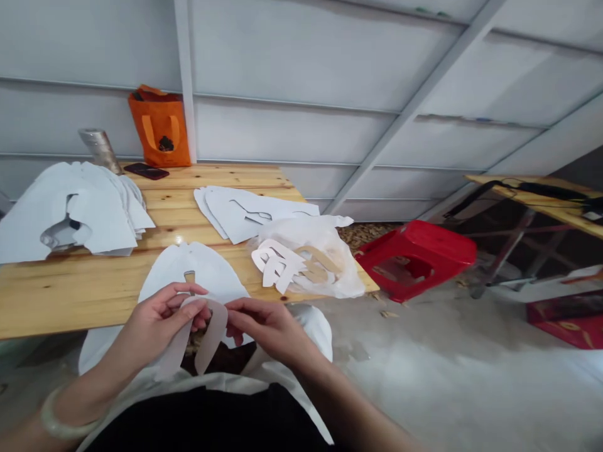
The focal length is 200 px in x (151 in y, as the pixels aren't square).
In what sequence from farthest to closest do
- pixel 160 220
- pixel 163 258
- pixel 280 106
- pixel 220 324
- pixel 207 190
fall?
pixel 280 106, pixel 207 190, pixel 160 220, pixel 163 258, pixel 220 324

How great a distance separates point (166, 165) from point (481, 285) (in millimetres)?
2124

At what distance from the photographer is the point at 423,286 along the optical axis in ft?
4.476

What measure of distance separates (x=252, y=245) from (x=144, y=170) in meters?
0.582

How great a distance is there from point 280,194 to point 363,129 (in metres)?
0.658

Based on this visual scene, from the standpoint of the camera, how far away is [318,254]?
0.517 meters

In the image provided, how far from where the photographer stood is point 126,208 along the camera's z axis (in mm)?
354

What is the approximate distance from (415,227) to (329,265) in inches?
37.57

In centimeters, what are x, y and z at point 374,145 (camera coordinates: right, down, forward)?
(33.4, -52.1, 113.4)

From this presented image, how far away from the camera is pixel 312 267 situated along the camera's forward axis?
0.489 meters

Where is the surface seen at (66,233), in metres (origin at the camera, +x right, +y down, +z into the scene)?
(-0.472, 0.020, 0.284)

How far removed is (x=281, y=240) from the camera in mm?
495

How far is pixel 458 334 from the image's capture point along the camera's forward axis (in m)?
1.397

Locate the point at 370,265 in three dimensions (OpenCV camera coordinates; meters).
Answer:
(0.372, 0.308, 1.329)

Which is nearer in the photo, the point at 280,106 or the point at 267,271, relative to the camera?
the point at 267,271

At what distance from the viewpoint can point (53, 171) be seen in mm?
305

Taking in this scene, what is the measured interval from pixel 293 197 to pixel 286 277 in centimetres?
41.5

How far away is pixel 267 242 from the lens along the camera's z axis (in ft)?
1.555

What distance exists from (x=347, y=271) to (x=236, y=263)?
0.248m

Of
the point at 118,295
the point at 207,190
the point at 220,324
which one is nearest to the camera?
the point at 220,324

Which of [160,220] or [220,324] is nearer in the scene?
[220,324]

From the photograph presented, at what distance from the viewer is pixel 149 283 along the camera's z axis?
1.022 feet

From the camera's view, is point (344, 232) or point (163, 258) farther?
point (344, 232)
